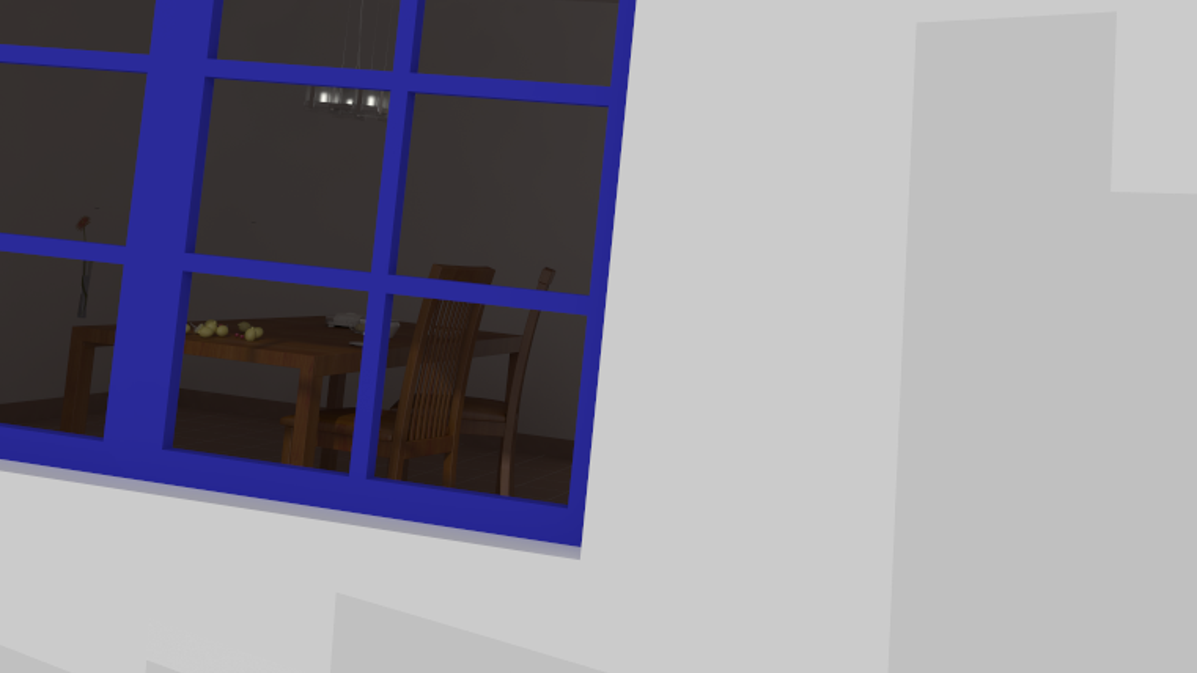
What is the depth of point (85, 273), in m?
4.97
